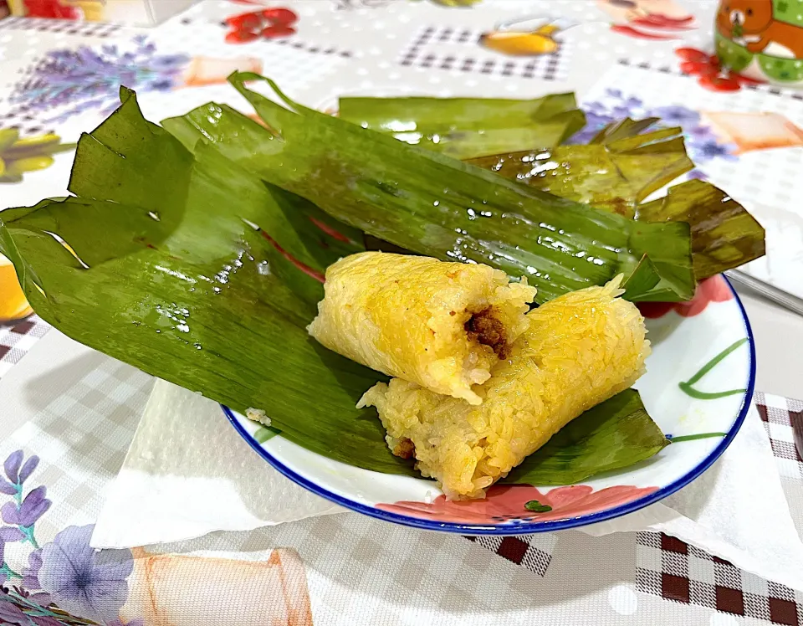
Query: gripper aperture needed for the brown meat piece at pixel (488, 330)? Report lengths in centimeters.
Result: about 1.1cm
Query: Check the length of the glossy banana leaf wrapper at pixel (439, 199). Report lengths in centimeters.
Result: about 23.0cm
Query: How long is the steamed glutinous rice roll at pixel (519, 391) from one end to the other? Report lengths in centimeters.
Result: about 9.3cm
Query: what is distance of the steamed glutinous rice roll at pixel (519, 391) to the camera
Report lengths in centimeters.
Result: about 30.7cm
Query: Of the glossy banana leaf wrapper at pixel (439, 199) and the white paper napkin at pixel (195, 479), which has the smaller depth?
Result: the white paper napkin
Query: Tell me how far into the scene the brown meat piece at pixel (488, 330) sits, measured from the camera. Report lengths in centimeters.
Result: about 30.4cm
